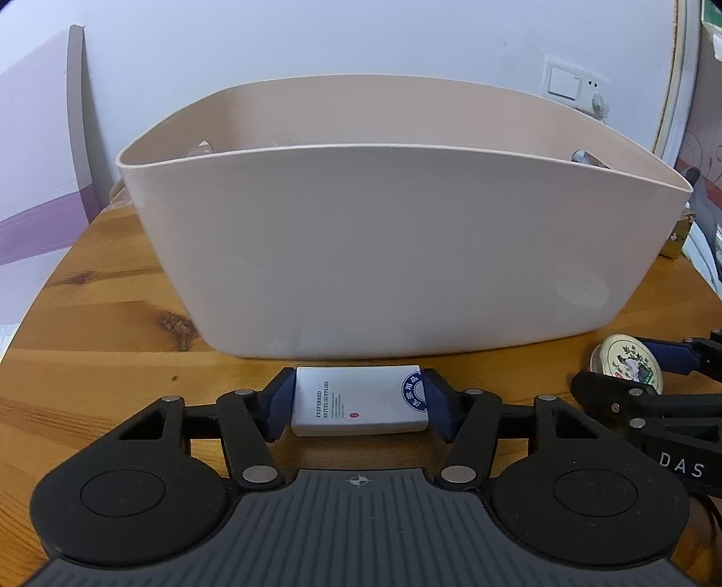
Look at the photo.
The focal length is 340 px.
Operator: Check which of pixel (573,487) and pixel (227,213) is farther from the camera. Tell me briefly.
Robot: Pixel (227,213) is deeper.
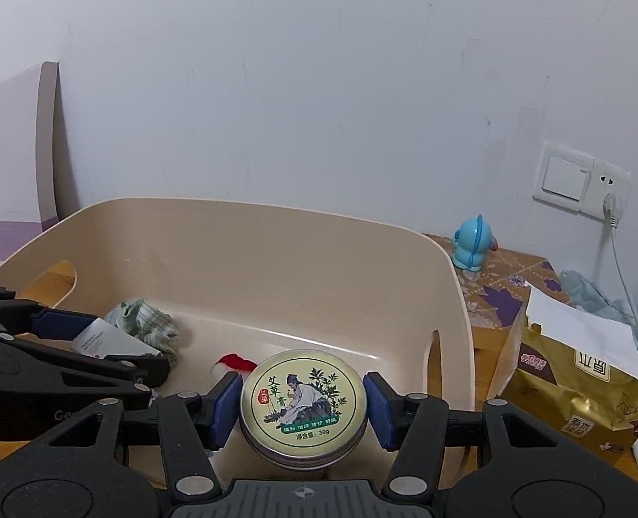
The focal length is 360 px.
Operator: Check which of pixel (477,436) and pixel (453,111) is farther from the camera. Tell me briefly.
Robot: Pixel (453,111) is deeper.
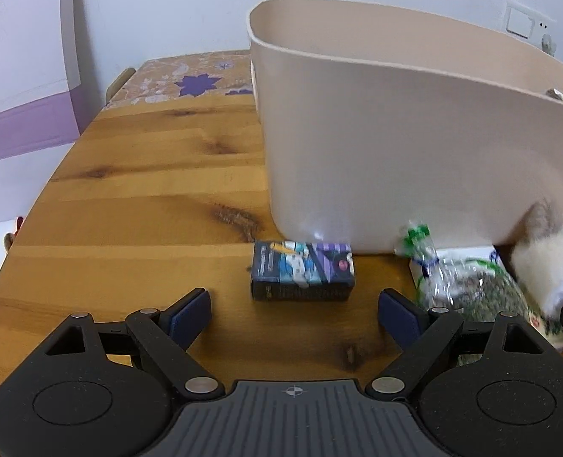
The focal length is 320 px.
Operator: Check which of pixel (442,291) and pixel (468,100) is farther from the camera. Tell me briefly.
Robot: Pixel (442,291) is deeper.
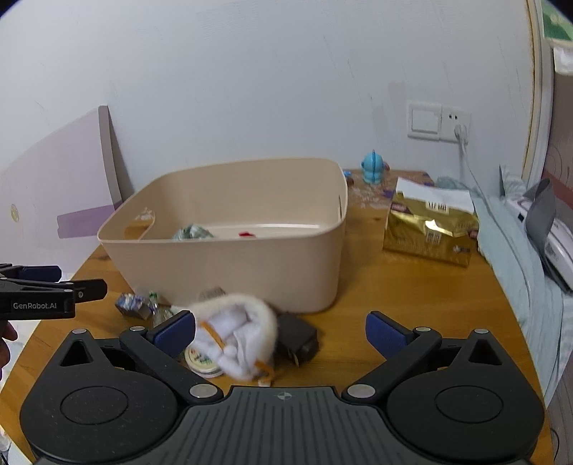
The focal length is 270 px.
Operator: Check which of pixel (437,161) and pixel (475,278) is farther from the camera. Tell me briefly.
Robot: Pixel (437,161) is deeper.
